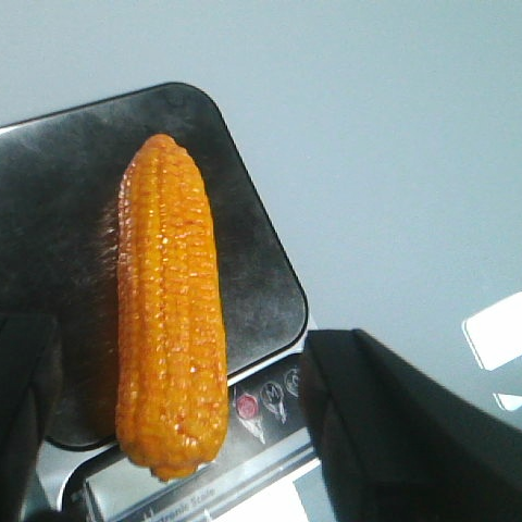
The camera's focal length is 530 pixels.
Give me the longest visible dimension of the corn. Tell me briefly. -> In real life, the corn is about 13.3 cm long.
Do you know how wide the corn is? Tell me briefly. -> The estimated width of the corn is 3.9 cm.
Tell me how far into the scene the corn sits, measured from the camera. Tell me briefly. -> The corn sits 19.6 cm from the camera.
